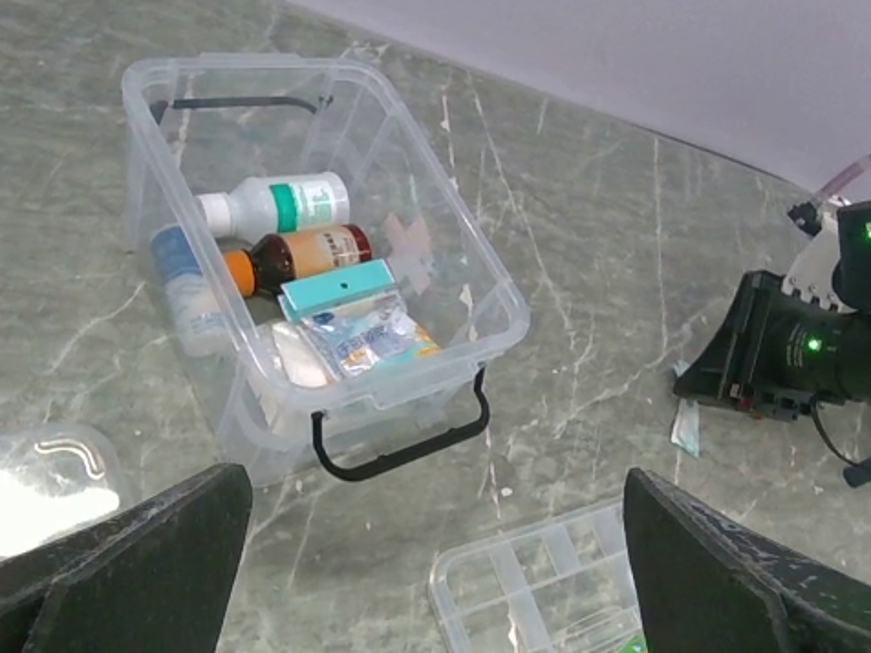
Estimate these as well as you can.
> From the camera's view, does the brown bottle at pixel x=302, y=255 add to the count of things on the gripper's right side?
no
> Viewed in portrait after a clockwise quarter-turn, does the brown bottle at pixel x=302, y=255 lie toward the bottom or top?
top
